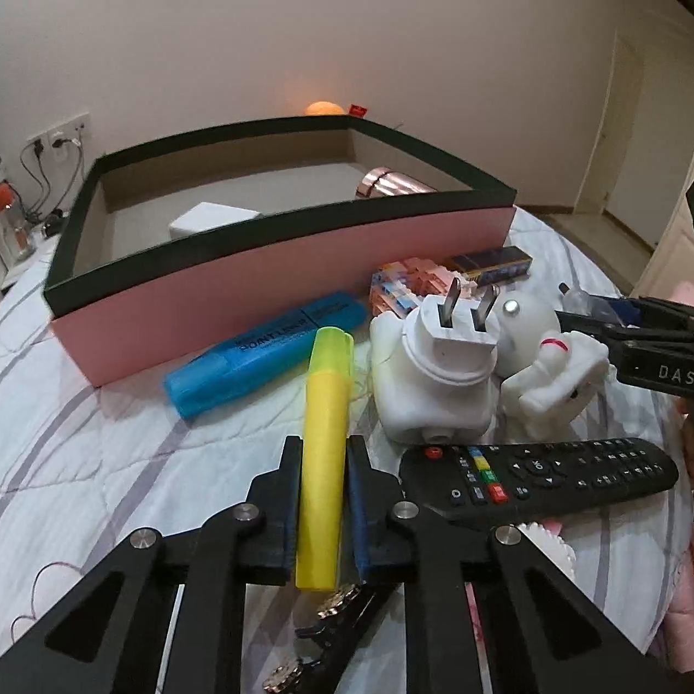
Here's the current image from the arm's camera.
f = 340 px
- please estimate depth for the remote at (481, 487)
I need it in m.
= 0.097
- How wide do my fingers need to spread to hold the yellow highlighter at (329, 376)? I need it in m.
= 0.013
